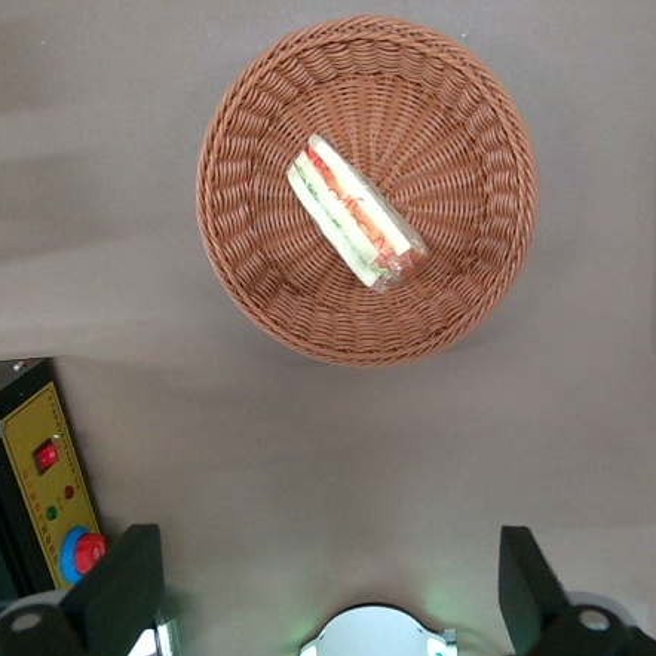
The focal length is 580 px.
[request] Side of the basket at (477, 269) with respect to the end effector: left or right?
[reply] Right
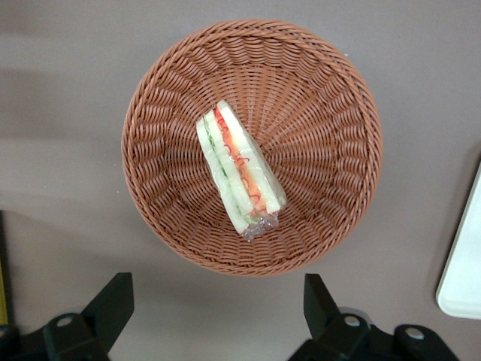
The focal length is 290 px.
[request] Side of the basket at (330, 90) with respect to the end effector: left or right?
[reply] Right
